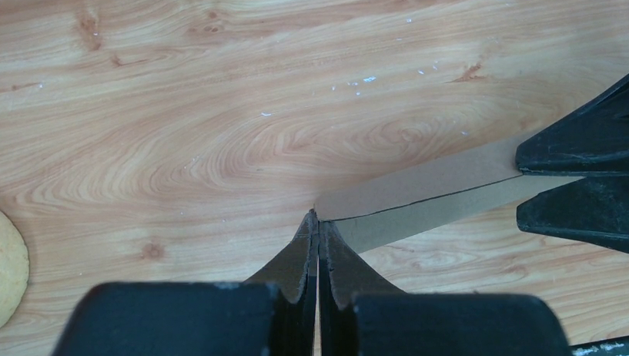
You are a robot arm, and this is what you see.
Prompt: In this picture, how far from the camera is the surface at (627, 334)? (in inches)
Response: 8.8in

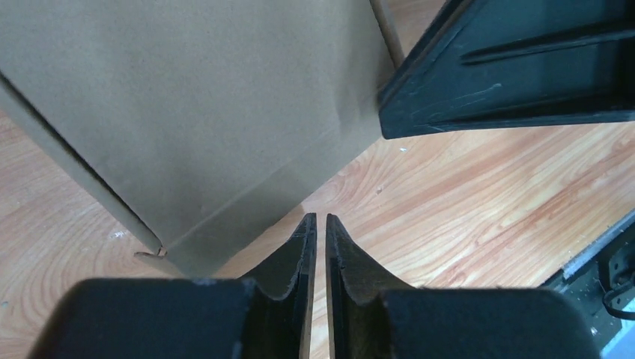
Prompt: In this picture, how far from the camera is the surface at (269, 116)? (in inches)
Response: 5.4in

